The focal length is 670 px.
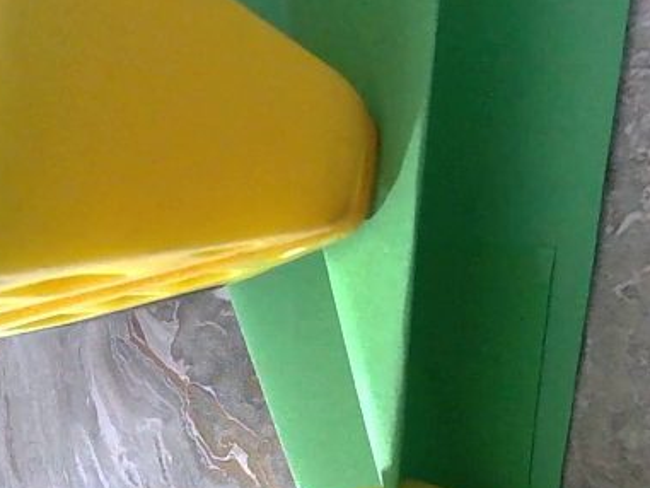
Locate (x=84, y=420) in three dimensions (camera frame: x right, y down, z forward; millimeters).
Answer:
(-71, 53, 202)

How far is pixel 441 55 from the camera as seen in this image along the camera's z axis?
0.306 ft

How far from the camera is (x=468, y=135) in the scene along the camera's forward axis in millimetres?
90

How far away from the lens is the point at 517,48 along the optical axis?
0.279 feet

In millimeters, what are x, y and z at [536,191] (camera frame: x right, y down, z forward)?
(27, -7, 82)

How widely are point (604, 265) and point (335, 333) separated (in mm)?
49

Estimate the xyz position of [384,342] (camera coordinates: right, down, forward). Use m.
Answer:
(0.008, 0.013, 0.088)

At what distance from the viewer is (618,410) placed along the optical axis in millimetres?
74

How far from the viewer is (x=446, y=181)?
0.09 metres

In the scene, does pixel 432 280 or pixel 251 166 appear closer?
pixel 251 166

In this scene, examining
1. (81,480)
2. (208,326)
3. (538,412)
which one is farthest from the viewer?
(81,480)

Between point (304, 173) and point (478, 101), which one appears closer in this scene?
point (304, 173)

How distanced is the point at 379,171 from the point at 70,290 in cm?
3.8

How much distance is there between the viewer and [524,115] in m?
0.08

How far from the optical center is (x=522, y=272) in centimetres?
8.3

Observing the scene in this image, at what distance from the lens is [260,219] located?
0.210ft

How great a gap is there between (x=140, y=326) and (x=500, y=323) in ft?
0.38

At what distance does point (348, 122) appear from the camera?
0.07m

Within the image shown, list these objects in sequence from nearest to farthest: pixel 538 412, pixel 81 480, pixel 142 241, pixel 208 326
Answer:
pixel 142 241, pixel 538 412, pixel 208 326, pixel 81 480

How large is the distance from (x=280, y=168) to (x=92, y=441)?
160 millimetres

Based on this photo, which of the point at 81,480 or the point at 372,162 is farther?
the point at 81,480

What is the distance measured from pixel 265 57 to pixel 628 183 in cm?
4.4

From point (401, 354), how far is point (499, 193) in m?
0.03
